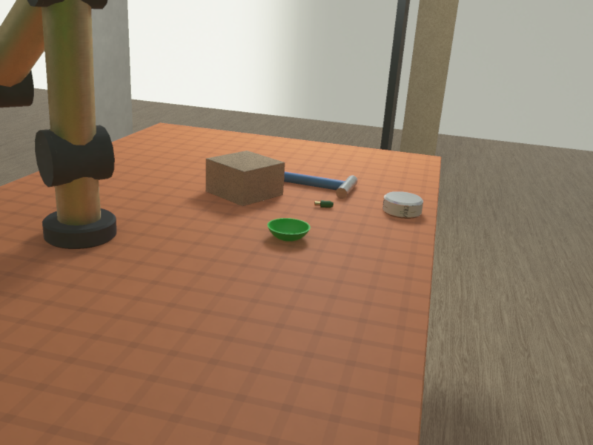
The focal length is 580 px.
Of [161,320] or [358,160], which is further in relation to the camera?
[358,160]

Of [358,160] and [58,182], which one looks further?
[358,160]

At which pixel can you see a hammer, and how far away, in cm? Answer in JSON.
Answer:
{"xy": [323, 183], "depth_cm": 137.7}

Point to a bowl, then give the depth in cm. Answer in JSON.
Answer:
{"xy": [288, 228], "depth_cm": 111.9}

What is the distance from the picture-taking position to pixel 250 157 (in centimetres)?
131.7

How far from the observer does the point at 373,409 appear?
0.65 meters

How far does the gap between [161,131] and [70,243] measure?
91.1 centimetres

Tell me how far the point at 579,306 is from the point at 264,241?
1868 mm

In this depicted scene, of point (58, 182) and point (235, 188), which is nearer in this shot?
point (58, 182)

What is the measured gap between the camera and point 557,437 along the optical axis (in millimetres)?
1673

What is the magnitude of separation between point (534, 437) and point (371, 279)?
1045 millimetres

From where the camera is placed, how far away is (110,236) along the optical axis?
1024 mm

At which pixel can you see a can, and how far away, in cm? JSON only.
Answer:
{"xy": [402, 205], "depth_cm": 122.0}

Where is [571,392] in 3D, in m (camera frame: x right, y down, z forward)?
(0.890, 0.550, 1.874)

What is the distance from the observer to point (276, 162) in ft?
4.25

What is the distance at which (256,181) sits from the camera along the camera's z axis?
4.097 ft

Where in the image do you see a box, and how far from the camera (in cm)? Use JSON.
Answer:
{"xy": [244, 177], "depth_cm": 121.9}

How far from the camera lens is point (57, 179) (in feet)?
3.10

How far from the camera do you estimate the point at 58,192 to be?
0.98 m

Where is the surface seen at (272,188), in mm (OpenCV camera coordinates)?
(-54, -75, 1293)

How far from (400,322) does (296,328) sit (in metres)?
0.15
